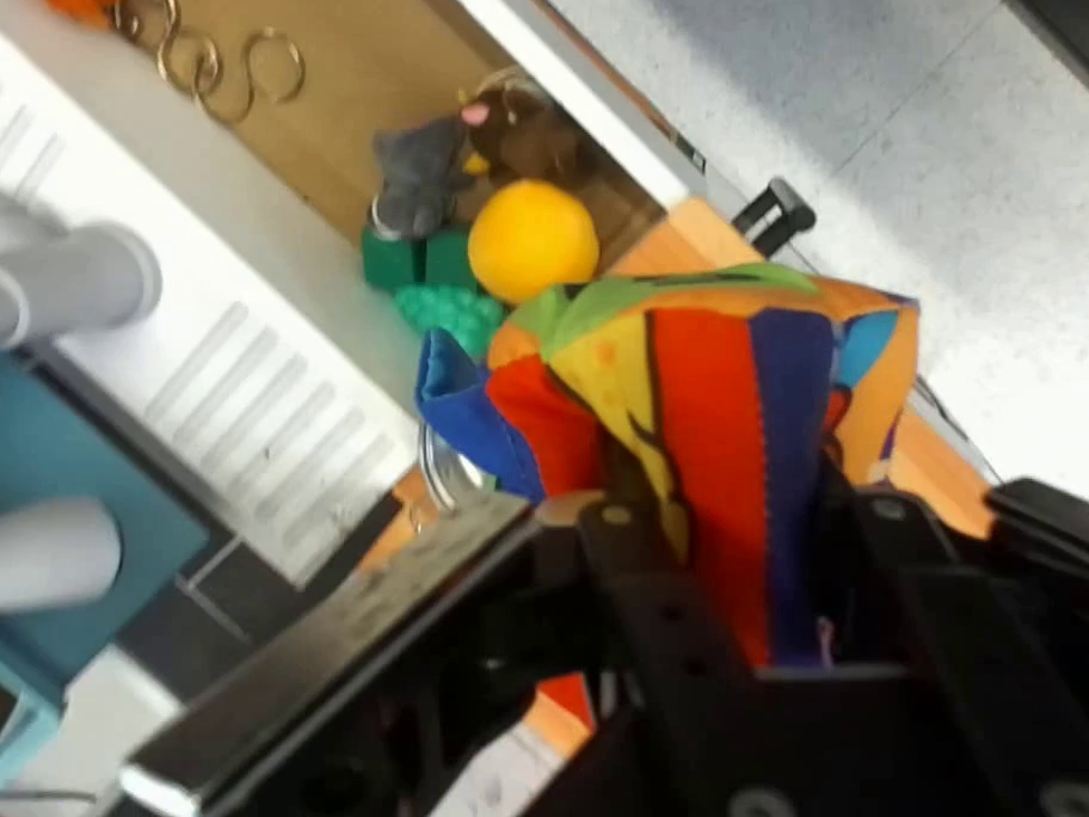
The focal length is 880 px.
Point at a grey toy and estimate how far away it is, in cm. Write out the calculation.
Pixel: (416, 152)
Opposite edges: (421, 126), (421, 238)
Span in the image = 238 - 126 = 112 px
Physical span ≈ 5.5 cm
Distance = focal length × physical span / span in the image = 880 × 5.5 / 112 = 43.2 cm
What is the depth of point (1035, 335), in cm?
98.9
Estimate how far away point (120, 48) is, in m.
0.465
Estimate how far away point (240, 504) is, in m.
0.456
